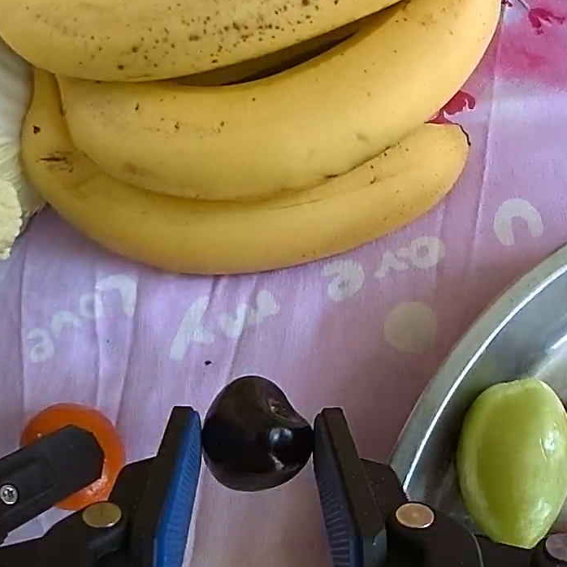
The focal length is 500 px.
The dark round fruit at pixel <257, 441> width (mm)? Roughly is fine.
25 mm
From the camera, how far is the dark round fruit at pixel <257, 441>?
1) 25 mm
2) 111 mm
3) 12 mm
4) 53 mm
2)
